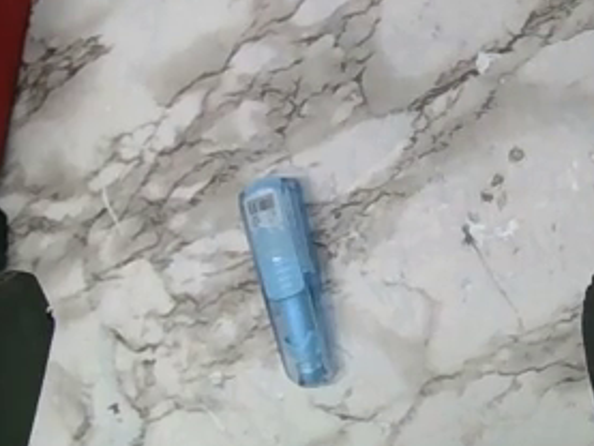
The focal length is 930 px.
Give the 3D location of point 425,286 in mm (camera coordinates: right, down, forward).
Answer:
(50, 24, 357)

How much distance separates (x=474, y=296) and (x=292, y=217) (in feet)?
0.262

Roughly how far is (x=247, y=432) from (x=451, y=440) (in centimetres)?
9.4

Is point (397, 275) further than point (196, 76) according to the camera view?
No

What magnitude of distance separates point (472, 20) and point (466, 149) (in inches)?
1.92

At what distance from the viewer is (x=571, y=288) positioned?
327 mm

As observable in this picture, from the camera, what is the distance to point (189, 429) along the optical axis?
419 millimetres

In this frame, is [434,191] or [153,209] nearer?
[434,191]

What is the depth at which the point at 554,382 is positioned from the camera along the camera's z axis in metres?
0.331

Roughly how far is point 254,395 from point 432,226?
0.110 metres

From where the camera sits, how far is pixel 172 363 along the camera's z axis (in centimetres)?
42.3

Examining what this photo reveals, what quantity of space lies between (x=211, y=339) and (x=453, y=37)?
0.550 ft

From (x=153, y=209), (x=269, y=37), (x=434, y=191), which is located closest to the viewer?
(x=434, y=191)

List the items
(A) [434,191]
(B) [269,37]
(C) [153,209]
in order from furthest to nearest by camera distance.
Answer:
(C) [153,209] > (B) [269,37] > (A) [434,191]

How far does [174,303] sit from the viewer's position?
16.65 inches

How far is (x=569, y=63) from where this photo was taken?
0.325 m

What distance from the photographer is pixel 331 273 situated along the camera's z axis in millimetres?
379

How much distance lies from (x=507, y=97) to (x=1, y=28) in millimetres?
256

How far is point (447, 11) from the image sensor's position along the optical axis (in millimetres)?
350

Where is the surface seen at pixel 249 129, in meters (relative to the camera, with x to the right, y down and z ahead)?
(-0.020, -0.040, 0.400)

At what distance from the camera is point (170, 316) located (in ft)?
1.391

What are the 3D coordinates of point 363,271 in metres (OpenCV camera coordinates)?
(0.027, 0.019, 0.372)

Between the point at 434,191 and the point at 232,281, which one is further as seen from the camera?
the point at 232,281
